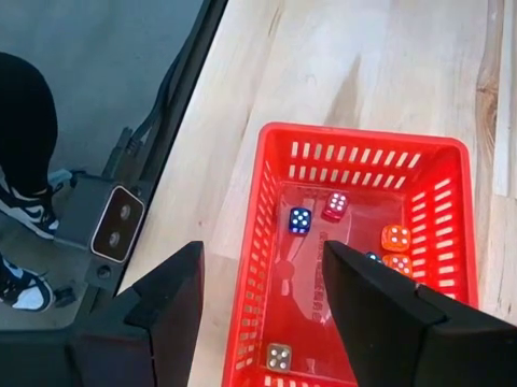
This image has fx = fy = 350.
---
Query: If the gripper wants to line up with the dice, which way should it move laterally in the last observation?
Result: Right
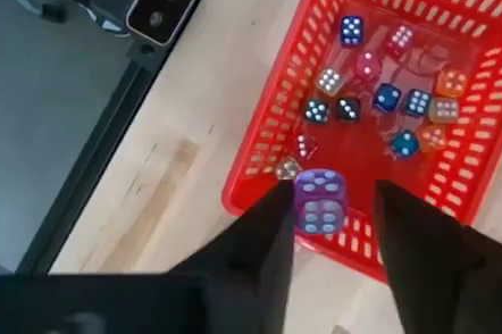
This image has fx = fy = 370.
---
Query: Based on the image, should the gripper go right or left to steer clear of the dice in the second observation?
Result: Left
